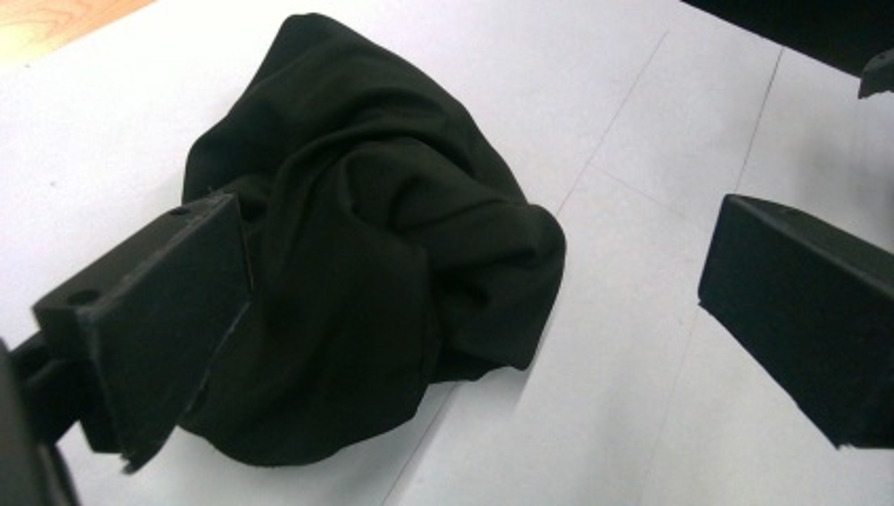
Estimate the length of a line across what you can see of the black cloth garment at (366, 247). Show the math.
True size ~ 17.0 cm
Endpoints: (218, 447), (467, 112)
Apparent size = sqrt((467 - 218)**2 + (447 - 112)**2) = 417 px
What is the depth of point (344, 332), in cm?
14.5
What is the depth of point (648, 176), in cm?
29.8
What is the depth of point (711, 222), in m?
0.286
